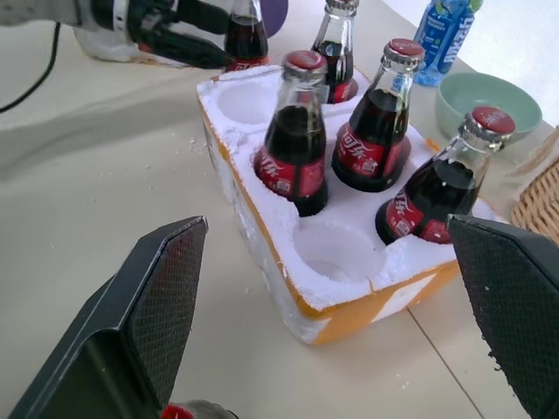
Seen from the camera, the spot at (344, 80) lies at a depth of 33.9 cm.
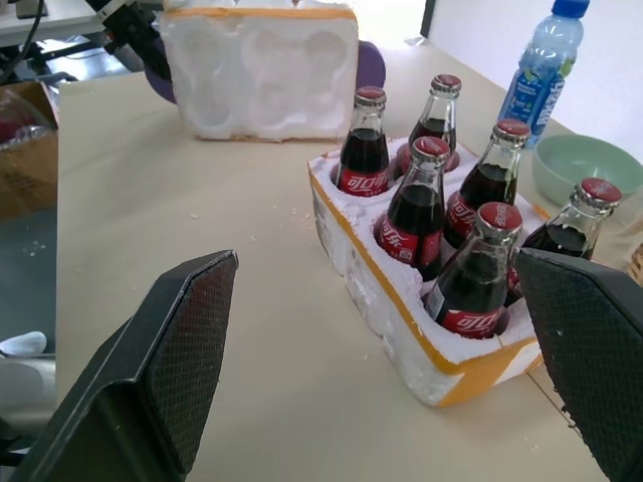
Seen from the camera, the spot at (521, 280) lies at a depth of 9.9 cm.
